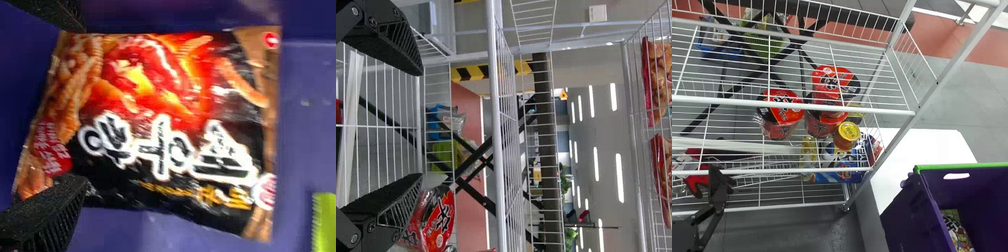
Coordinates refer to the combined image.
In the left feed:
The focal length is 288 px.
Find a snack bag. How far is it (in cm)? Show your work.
Position in the image: (174, 84)
Edge pixels: (142, 208), (172, 33)
Span in the image = √((172 - 142)² + (208 - 33)²) = 178 px
True span ≈ 13.9 cm
Distance = focal length · true span / span in the image = 288 · 13.9 / 178 = 22.5 cm
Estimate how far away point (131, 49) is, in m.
0.231
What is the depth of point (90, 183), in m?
0.228
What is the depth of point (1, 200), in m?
0.237
